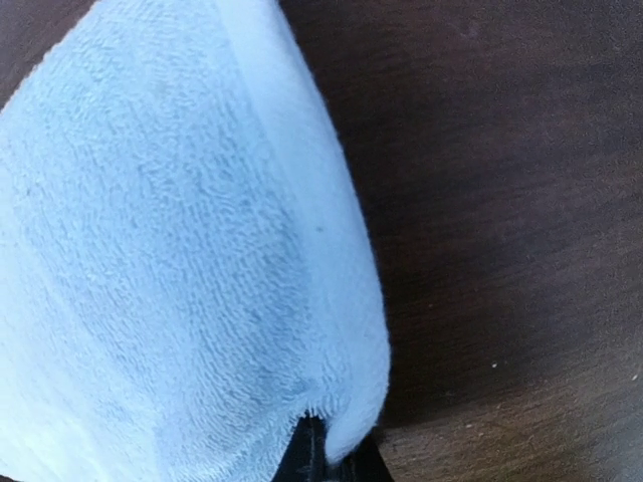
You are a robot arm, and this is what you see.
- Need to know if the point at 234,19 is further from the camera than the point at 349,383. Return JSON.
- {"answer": false}
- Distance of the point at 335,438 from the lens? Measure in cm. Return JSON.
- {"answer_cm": 7.3}
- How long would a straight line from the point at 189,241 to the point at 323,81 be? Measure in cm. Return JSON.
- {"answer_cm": 4.5}
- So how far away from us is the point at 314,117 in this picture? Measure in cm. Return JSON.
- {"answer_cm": 6.5}
